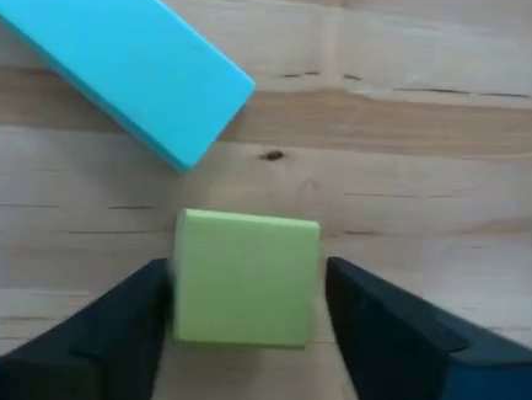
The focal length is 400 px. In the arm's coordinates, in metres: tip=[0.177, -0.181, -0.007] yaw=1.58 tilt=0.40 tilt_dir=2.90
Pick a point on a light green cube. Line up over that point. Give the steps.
Light green cube: at (246, 277)
Spot straight below the gripper: (252, 275)
Error right in the image ≈ -0.005 m
Error up in the image ≈ 0.003 m
Image right, in the arm's axes = (cos(yaw), sin(yaw)) = (cos(1.58), sin(1.58)) = (-0.009, 1.000)
Image up, in the arm's axes = (-sin(yaw), cos(yaw)) = (-1.000, -0.009)
Move = error right × image right + error up × image up = -0.005 × (-0.009, 1.000) + 0.003 × (-1.000, -0.009) = (-0.003, -0.005) m
Target = tip + move = (0.177, -0.181) + (-0.003, -0.005) = (0.174, -0.186) m
Length of the move = √((-0.003)² + (-0.005)²) = 0.006 m
Lined up already (within 0.02 m)? 0.006 < 0.02, so yes
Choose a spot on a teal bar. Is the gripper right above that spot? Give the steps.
Teal bar: at (108, 58)
Spot straight below the gripper: (252, 275)
Error right in the image ≈ -0.037 m
Error up in the image ≈ 0.055 m
Image right, in the arm's axes = (cos(yaw), sin(yaw)) = (cos(1.58), sin(1.58)) = (-0.009, 1.000)
Image up, in the arm's axes = (-sin(yaw), cos(yaw)) = (-1.000, -0.009)
Move = error right × image right + error up × image up = -0.037 × (-0.009, 1.000) + 0.055 × (-1.000, -0.009) = (-0.055, -0.037) m
Target = tip + move = (0.177, -0.181) + (-0.055, -0.037) = (0.122, -0.218) m
Length of the move = √((-0.055)² + (-0.037)²) = 0.066 m
Lined up (within 0.02 m)? 0.066 ≥ 0.02, so no
